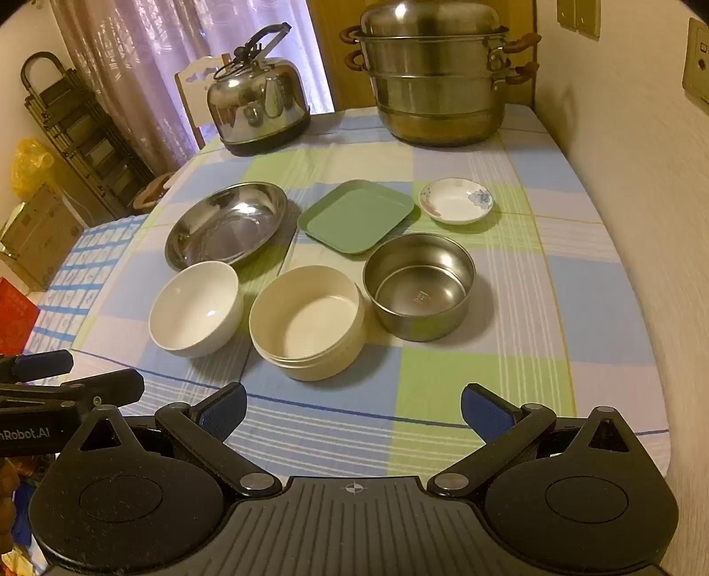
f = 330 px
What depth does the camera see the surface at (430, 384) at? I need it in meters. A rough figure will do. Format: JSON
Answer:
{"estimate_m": 0.30}
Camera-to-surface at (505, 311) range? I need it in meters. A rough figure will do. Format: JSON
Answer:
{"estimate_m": 0.33}
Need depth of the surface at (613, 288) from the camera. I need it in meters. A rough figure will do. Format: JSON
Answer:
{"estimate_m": 0.31}
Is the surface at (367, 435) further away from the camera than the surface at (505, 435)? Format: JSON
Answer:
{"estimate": true}
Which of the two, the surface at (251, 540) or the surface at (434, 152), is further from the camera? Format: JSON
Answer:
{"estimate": "surface at (434, 152)"}
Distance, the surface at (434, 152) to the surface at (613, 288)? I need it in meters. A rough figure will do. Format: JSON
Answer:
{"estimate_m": 0.38}
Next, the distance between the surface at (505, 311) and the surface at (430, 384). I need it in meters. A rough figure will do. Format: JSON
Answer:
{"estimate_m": 0.12}
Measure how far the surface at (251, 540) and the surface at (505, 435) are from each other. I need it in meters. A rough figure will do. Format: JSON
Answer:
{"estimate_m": 0.06}
